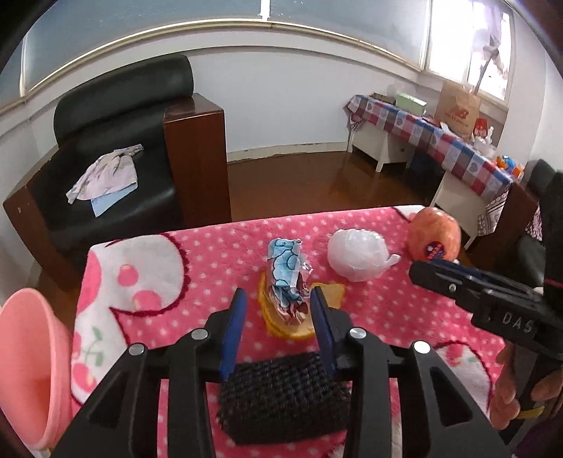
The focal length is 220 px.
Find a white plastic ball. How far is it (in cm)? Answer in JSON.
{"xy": [355, 255], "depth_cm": 19.3}
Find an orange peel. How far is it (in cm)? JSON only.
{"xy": [299, 328], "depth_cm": 16.2}
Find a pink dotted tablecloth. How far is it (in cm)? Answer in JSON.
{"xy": [218, 254], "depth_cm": 23.2}
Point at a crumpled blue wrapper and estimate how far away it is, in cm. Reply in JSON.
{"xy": [286, 273], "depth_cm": 17.5}
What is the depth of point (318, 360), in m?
0.145
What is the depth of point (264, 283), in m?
0.181
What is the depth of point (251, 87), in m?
1.091
